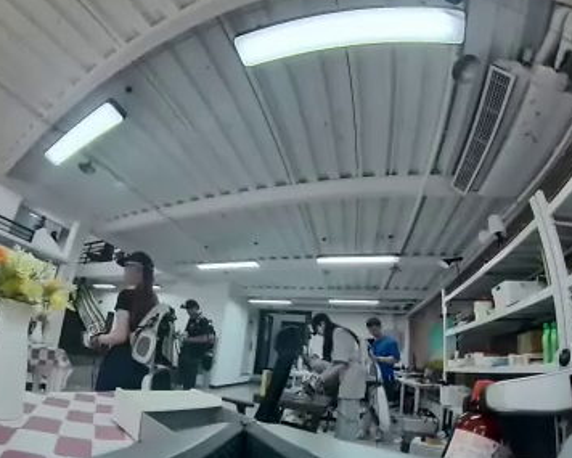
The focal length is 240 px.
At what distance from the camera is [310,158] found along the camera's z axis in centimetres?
259.5

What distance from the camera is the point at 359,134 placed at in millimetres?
2298

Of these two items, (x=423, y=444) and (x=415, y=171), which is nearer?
(x=423, y=444)

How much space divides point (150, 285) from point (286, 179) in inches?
78.81

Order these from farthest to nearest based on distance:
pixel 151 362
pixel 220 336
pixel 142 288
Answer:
pixel 220 336 → pixel 142 288 → pixel 151 362

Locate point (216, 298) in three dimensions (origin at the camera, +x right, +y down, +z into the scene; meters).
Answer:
(-1.515, 1.470, 4.968)

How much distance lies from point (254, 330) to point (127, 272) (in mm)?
4336

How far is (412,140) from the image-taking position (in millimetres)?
2282

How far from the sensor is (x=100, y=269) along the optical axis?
184.10 inches

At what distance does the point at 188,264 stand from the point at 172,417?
16.769ft

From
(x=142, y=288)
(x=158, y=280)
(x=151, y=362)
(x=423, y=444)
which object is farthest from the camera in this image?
(x=158, y=280)

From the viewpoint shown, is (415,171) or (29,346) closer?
(29,346)

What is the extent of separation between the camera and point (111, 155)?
2.498 m

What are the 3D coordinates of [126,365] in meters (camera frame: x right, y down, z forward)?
(-0.908, 0.740, 1.039)

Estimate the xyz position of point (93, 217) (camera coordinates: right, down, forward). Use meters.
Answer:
(-3.358, -0.384, 3.616)

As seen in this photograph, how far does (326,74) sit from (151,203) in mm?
2851

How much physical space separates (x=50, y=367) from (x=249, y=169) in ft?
9.171

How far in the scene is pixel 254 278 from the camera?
5.267 meters

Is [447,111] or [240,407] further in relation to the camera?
[447,111]

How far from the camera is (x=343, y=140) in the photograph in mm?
2394

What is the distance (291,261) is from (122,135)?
136.99 inches

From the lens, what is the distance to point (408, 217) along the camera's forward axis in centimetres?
333.9

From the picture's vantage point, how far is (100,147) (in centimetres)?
237.0
